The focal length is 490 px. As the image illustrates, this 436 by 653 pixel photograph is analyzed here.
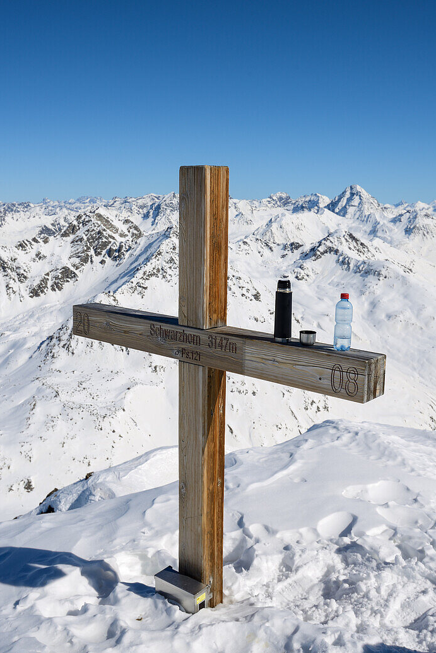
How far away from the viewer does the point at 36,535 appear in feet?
21.5

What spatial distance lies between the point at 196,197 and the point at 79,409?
29212 mm

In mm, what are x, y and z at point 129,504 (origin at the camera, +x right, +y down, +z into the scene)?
(-1339, 2699, 7418)

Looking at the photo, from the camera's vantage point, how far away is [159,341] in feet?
16.0

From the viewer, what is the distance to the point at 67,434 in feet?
95.8

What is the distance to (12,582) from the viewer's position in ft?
17.3

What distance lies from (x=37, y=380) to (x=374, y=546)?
3749cm

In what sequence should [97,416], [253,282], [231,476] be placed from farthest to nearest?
[253,282], [97,416], [231,476]

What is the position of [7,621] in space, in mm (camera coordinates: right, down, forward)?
(-1932, 2710, 4503)

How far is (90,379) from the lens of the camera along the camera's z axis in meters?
37.7

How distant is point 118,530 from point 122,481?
4277mm

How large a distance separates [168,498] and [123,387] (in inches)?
1166

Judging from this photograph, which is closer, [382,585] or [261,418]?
[382,585]

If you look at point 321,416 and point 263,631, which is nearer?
point 263,631

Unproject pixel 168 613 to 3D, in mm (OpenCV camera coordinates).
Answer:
(-475, 2737, 4660)

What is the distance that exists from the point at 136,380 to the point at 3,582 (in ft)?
107

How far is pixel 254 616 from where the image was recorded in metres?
4.52

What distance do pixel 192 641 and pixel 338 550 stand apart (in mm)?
2239

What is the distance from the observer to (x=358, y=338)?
75.0 m

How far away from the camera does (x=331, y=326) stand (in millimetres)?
73860

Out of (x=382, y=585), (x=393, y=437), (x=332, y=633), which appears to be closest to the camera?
(x=332, y=633)

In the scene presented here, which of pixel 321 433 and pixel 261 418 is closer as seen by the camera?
pixel 321 433

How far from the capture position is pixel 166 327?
4.78 metres
